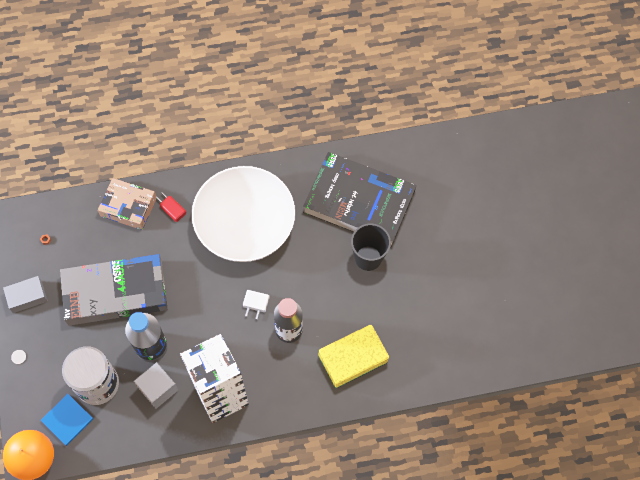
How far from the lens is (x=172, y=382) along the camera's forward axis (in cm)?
169.0

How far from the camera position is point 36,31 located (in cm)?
305.4

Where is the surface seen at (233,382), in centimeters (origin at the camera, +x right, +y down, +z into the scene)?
(-13.2, 21.7, 154.8)

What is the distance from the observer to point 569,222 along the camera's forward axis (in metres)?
1.86

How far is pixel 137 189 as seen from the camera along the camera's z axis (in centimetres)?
183.9

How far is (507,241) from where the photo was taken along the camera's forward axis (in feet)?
6.05

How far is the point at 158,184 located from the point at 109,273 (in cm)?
20.3

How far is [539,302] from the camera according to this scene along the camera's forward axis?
1801 millimetres

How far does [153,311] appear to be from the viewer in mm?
1781

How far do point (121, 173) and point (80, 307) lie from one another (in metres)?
1.18

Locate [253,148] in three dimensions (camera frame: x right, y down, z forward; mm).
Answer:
(-191, -263, 2919)

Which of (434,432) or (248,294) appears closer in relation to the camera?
(248,294)

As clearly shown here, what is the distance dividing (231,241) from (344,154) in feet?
0.89

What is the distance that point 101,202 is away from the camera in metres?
1.83

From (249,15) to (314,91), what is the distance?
32.8 cm

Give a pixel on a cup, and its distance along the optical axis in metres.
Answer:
[370, 246], 1.830 metres

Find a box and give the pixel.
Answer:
(127, 203)

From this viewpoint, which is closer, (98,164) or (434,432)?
(434,432)

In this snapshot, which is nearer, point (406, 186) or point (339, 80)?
point (406, 186)
